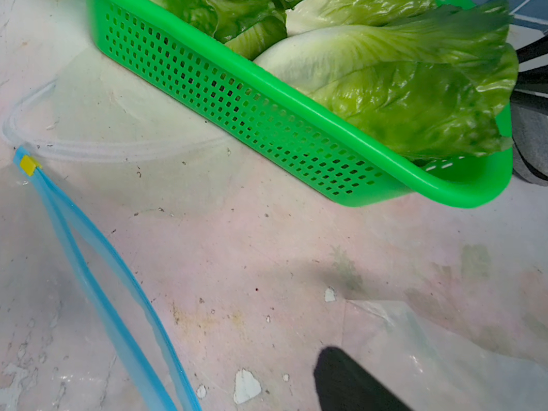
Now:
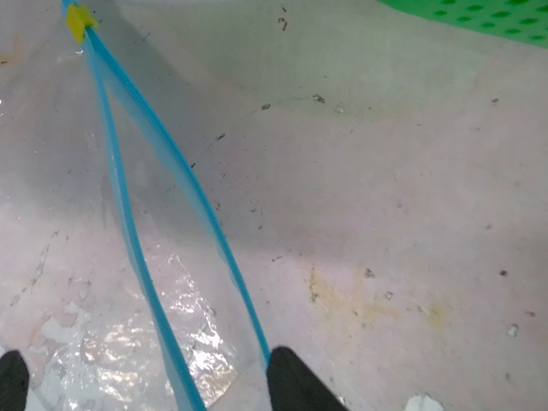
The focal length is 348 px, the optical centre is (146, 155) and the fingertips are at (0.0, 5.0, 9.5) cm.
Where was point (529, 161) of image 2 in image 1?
[251, 234]
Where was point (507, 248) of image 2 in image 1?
[255, 276]
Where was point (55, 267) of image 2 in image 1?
out of view
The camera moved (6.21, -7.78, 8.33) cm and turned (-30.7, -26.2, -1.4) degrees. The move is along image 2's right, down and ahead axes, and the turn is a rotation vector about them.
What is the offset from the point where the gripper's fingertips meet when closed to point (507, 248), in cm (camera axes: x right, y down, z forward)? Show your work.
Same point in image 1: (255, 276)
Lens distortion: small
With the camera's turn undone = (255, 276) rotated by (30.7, 26.2, 1.4) degrees = (466, 93)
Disparity in y = 93 − 248 = -155 px
Pixels from centre = 93 − 155 = -62 px
Depth = (focal length × move down − pixels from centre × move ahead) / disparity = (348 × (-7.78) − (-62) × 8.33) / (-155) = (-2707.44 − (-516.46)) / (-155) = -2190.98 / (-155) = 14.1 cm
Right of the camera ≈ 14.7 cm
Down from the camera ≈ 3.5 cm
From the fingertips = (right, down, depth) − fingertips = (14.7, 3.5, 14.1) − (0.0, 5.0, 9.5) = (14.7, -1.5, 4.6) cm
Would closing now pinch that exact spot? no
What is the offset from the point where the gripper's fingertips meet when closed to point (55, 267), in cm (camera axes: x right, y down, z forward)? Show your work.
Same point in image 1: out of view, so can't triangulate
Estimated depth ≈ 16.9 cm
Right of the camera ≈ -4.4 cm
Down from the camera ≈ 5.0 cm
From the fingertips = (right, down, depth) − fingertips = (-4.4, 5.0, 16.9) − (0.0, 5.0, 9.5) = (-4.4, 0.0, 7.4) cm
Would closing now pinch that exact spot? no
